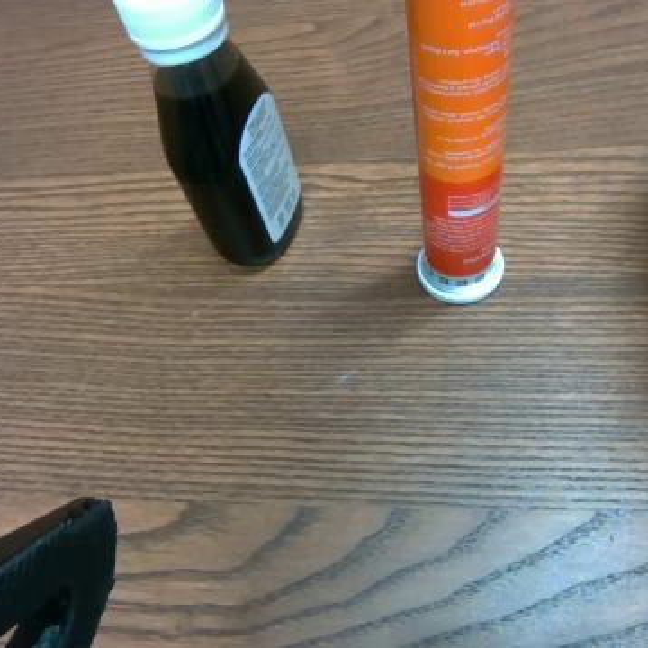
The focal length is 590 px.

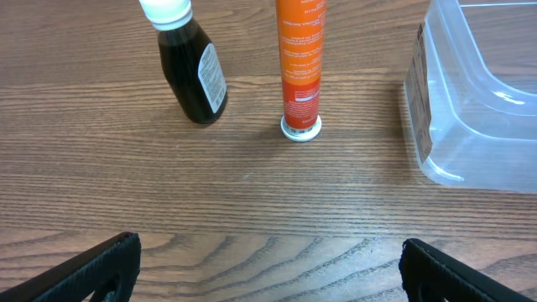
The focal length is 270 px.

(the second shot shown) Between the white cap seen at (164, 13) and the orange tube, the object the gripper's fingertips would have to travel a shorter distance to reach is the orange tube.
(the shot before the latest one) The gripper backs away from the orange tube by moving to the left.
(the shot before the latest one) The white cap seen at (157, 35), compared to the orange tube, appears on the left side in the image.
